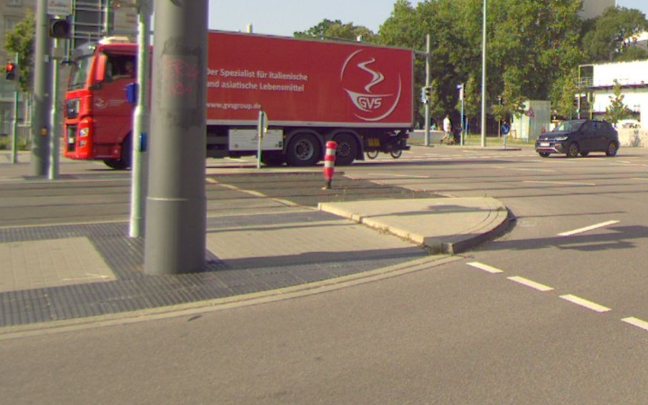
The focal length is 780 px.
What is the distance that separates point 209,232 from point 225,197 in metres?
3.51

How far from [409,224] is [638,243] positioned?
95.9 inches

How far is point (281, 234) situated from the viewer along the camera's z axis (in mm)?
8476

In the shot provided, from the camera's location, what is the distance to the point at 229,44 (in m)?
22.4

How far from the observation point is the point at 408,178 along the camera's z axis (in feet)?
50.0

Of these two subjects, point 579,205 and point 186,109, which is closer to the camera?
point 186,109

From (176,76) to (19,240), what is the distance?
99.7 inches

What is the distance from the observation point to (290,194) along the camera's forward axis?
40.4ft

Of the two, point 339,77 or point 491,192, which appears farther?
point 339,77

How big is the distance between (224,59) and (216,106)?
1272mm

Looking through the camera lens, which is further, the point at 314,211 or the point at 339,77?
the point at 339,77

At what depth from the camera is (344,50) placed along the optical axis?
24054mm

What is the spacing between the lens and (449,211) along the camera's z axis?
919 centimetres

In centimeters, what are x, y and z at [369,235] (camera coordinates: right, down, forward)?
(48, 34, 836)

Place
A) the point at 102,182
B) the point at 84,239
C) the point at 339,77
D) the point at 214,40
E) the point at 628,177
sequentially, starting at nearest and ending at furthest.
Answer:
the point at 84,239 → the point at 102,182 → the point at 628,177 → the point at 214,40 → the point at 339,77

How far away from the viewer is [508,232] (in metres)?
8.44

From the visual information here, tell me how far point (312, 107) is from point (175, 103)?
56.3 ft

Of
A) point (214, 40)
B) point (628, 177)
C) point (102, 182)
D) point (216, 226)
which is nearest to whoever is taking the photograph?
point (216, 226)

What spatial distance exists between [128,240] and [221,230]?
89 cm

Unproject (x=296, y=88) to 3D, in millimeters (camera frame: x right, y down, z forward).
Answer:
(-768, -3225, 23427)

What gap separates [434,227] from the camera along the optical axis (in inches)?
325

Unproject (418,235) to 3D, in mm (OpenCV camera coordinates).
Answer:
(974, 336, 8032)

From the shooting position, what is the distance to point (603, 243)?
25.3ft
